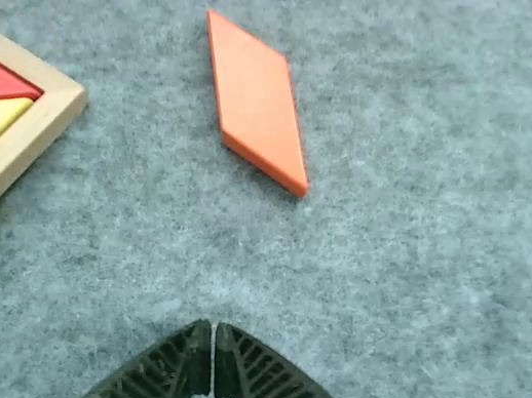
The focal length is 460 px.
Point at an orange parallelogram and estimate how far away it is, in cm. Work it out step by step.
Location: (255, 97)
Edges: (217, 109), (293, 96)
Span in pixels = sqrt((293 - 217)^2 + (109 - 96)^2) = 77 px
Actual span ≈ 2.6 cm
Depth = focal length * actual span / span in pixels = 460 * 2.6 / 77 = 15.5 cm
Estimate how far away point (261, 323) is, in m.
0.143
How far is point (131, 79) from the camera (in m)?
0.168
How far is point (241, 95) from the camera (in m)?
0.156
